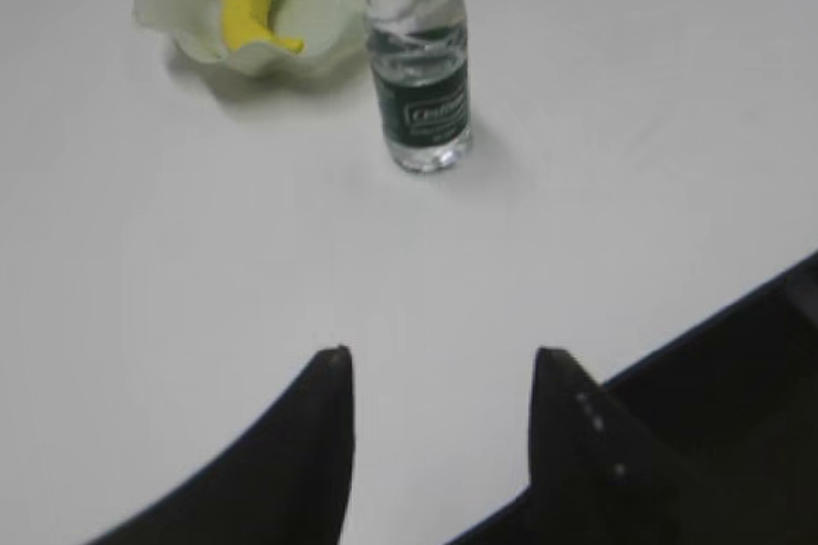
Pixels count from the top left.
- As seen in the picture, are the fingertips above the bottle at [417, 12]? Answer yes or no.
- No.
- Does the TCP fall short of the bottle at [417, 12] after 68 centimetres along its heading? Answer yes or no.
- no
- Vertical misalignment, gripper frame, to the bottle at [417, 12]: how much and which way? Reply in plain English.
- In the end effector frame, the vertical misalignment between the approach axis and the bottle at [417, 12] is 3.9 centimetres up.
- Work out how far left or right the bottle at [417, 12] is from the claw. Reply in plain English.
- The side offset from the fingertips to the bottle at [417, 12] works out to 0.9 centimetres left.
